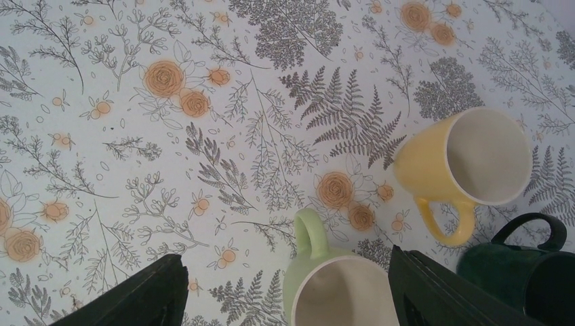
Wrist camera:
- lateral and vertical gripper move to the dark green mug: 19.9 centimeters to the right, 12.1 centimeters down
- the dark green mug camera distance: 25.0 centimeters
